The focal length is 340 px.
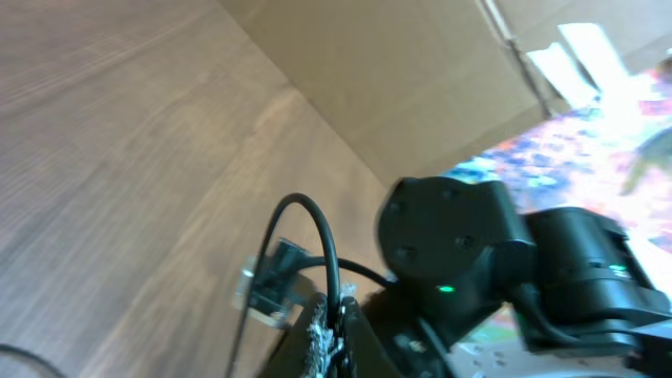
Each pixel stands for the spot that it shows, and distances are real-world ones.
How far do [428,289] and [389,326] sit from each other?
0.06m

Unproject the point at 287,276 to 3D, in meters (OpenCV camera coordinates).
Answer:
(-0.030, 0.053, 0.208)

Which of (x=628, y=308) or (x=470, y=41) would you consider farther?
(x=470, y=41)

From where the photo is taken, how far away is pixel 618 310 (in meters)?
0.18

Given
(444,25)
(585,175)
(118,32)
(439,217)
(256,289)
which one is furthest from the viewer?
(585,175)

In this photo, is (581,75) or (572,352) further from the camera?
(581,75)

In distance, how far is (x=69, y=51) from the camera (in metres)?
0.42

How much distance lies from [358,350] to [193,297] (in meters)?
0.40

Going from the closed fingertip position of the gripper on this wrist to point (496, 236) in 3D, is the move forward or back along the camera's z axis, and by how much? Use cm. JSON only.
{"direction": "forward", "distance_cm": 6.2}

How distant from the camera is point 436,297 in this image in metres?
0.18

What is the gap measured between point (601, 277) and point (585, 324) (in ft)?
0.09

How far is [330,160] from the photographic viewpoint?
81.1 centimetres

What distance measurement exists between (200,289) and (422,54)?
657 mm

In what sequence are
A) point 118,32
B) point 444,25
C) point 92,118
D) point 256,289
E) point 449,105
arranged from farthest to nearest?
point 449,105 → point 444,25 → point 118,32 → point 92,118 → point 256,289

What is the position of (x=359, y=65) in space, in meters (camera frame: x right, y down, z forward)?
(0.054, -0.291, 0.799)

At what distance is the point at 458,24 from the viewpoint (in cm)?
71.6

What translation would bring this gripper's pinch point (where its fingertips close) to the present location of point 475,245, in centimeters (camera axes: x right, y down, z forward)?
(6.6, -0.8, 6.4)

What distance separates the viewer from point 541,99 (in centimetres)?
79.2

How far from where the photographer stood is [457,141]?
890mm

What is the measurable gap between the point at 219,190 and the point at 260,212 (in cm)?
7.7

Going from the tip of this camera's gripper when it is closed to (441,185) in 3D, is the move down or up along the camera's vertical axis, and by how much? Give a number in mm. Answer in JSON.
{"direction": "up", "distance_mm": 36}

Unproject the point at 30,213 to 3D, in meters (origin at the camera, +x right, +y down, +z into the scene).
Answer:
(-0.288, 0.023, 0.318)

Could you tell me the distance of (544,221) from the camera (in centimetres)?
22.0

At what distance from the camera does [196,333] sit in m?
0.39

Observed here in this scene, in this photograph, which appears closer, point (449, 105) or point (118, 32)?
point (118, 32)

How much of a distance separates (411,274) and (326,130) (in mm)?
731

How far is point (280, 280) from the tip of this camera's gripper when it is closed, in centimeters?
11.5
